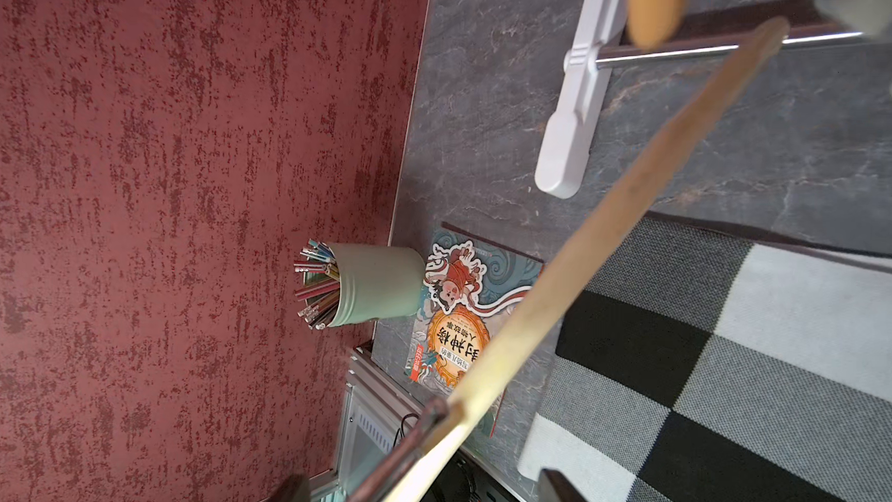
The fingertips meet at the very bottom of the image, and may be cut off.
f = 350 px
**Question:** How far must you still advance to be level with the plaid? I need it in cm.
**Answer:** 15.8 cm

